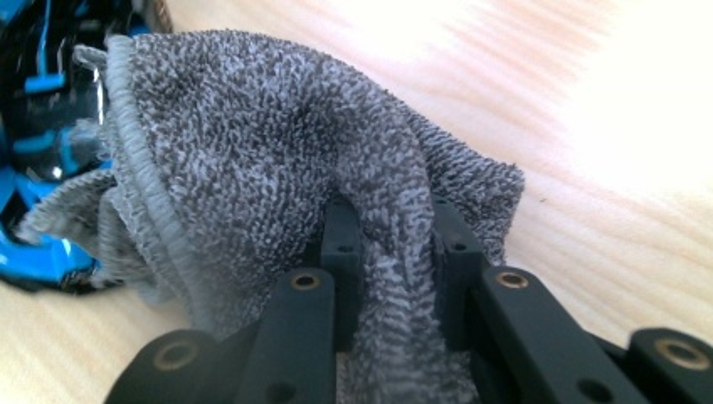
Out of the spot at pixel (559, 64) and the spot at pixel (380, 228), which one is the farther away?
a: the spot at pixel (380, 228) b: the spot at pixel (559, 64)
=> b
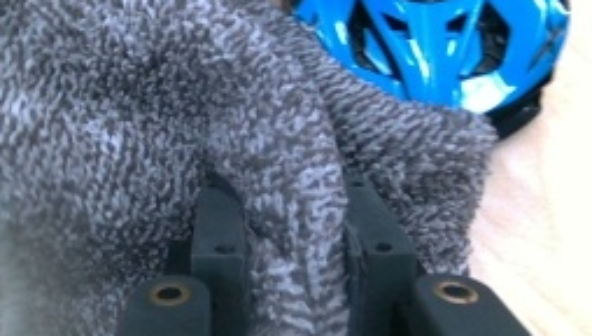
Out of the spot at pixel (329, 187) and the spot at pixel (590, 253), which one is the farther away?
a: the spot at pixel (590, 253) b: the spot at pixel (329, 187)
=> a
